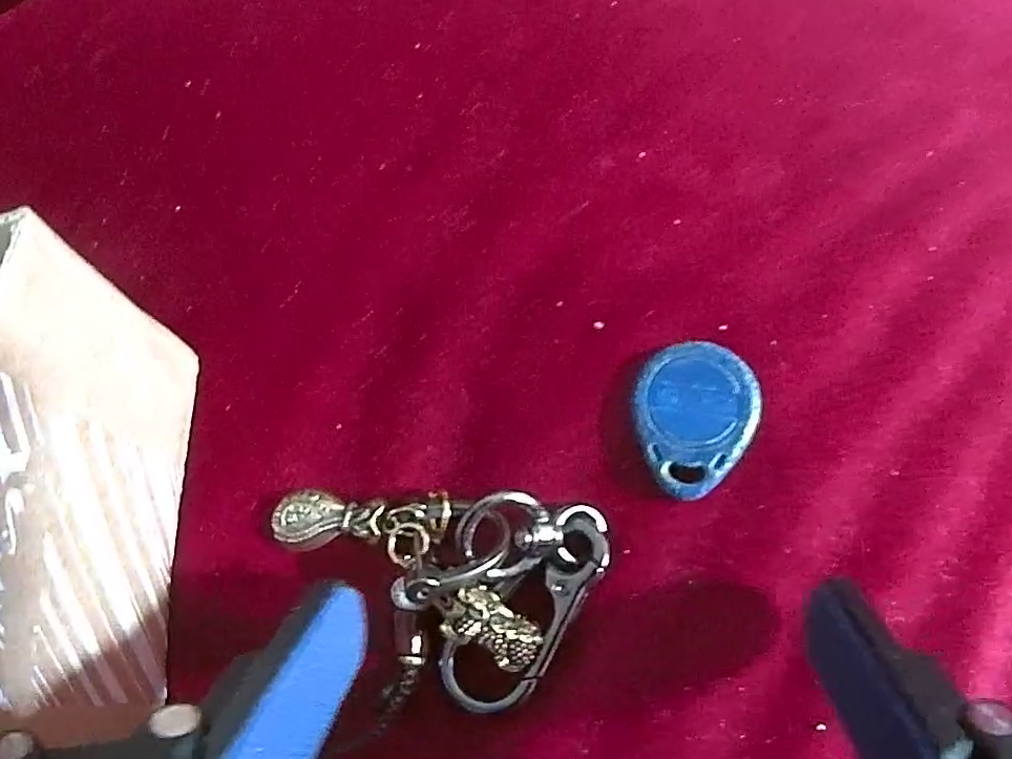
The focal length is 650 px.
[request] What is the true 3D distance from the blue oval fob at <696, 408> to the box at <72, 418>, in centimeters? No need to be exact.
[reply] 12 centimeters.
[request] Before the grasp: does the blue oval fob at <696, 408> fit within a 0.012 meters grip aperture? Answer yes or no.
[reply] No.
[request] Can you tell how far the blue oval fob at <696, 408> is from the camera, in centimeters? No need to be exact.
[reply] 13 centimeters.
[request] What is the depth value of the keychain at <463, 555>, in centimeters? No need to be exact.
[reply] 12 centimeters.
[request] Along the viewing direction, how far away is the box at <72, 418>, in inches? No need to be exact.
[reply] 4 inches.
